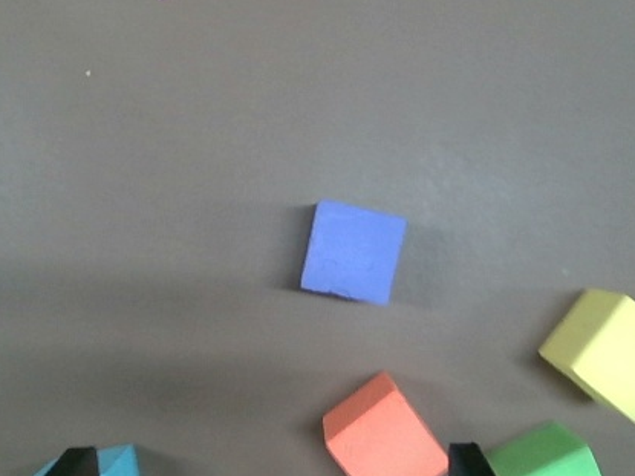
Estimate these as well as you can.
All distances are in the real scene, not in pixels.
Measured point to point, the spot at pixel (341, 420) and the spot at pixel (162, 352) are 0.143 meters apart.
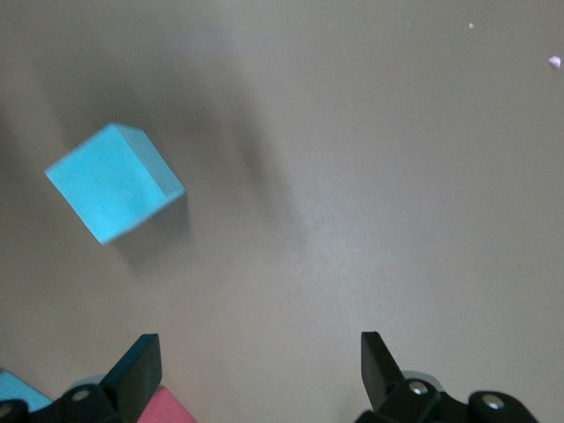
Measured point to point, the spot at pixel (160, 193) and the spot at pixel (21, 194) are 0.144 meters apart.
